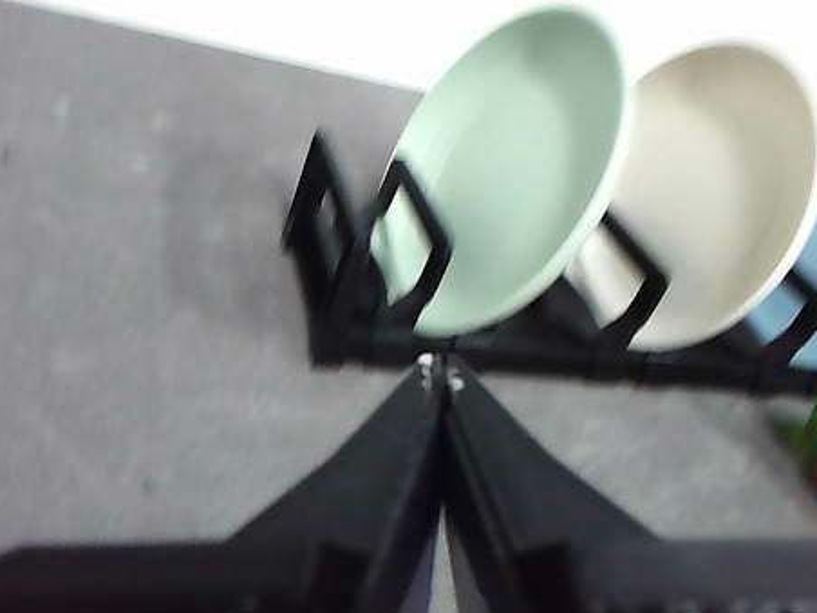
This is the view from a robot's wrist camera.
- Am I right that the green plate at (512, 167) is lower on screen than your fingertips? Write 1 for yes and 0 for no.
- 0.
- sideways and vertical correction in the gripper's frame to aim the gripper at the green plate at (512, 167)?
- In gripper coordinates, pointing the fingers straight at the green plate at (512, 167) calls for a shift of 1.7 inches to the right and 2.8 inches down.
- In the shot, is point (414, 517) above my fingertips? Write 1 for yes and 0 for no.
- 0.
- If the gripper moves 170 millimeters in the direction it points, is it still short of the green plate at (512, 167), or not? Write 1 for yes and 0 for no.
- 1
